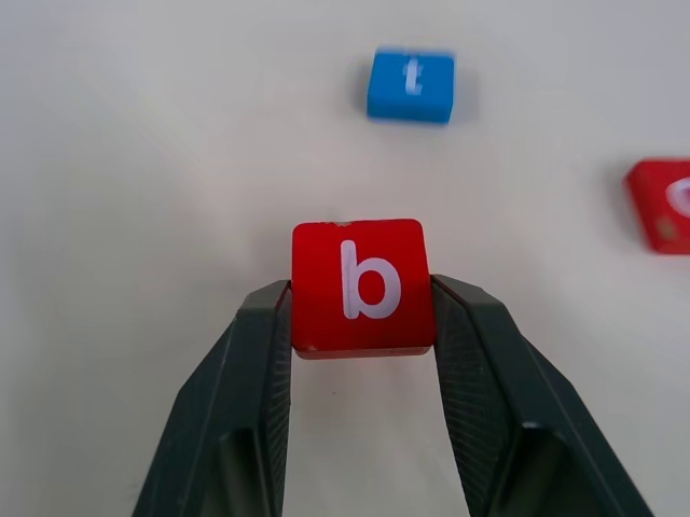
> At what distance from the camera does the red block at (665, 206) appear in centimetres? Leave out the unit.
12.3
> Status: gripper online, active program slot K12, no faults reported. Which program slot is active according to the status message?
The active program slot is K12.
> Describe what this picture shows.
A dark two-jawed gripper holds a red block marked with a white letter b above a pale surface, with a blue block and part of another red block nearby.
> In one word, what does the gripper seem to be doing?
Grasping
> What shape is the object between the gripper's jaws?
It is shaped like a cube with slightly rounded corners.
